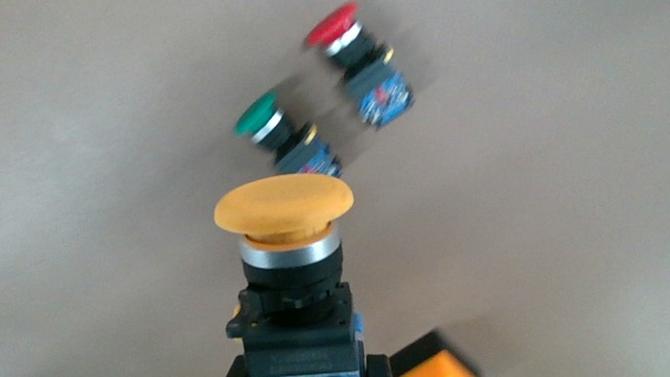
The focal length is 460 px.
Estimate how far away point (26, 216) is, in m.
0.386
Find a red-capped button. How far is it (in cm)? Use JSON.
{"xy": [339, 21], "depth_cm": 28.8}
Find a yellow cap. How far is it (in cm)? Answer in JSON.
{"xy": [284, 209], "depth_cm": 12.6}
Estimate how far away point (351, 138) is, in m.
0.353
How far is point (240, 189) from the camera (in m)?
0.143
